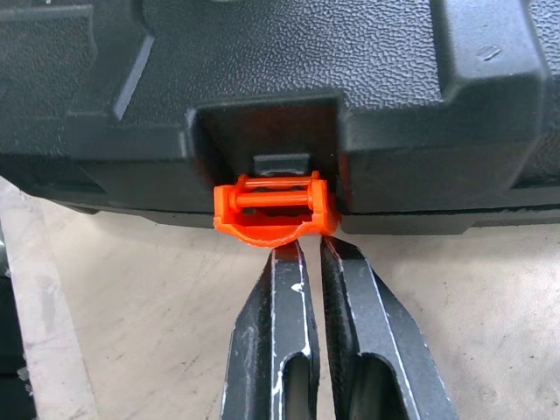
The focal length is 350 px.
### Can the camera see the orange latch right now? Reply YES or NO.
YES

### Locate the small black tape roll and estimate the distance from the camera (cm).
I don't see any small black tape roll in this image.

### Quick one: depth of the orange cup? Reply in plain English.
I don't see any orange cup in this image.

